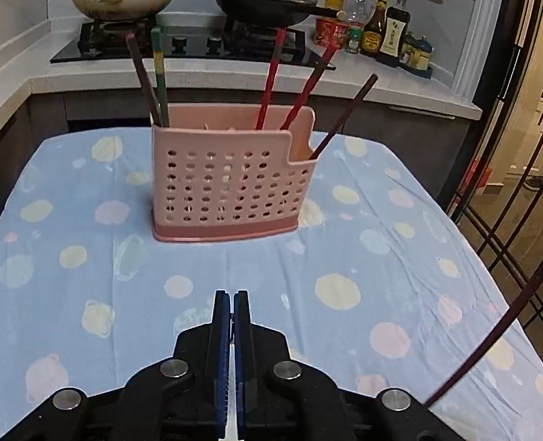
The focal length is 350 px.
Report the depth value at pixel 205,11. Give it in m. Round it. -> About 1.11 m
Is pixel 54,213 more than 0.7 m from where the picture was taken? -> No
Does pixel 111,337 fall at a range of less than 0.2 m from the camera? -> No
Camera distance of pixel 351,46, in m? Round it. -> About 1.17 m
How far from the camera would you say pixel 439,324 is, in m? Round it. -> About 0.37 m
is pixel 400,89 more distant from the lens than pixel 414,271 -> Yes
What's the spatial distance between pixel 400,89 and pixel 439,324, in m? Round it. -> About 0.75 m
